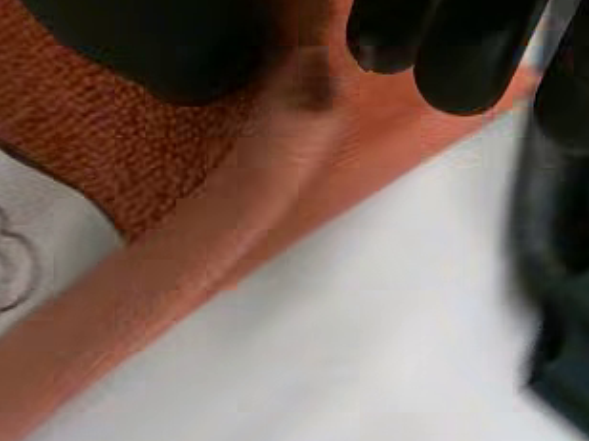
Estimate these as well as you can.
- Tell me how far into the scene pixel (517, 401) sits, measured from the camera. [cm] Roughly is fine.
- It's about 28 centimetres away.
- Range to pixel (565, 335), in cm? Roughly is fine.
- Estimated at 27 centimetres.
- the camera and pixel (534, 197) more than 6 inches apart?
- yes
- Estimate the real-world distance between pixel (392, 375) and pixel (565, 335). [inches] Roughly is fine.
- That's roughly 3 inches.
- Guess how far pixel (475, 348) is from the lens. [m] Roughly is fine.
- The depth is 0.28 metres.
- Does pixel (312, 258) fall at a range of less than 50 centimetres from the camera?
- yes
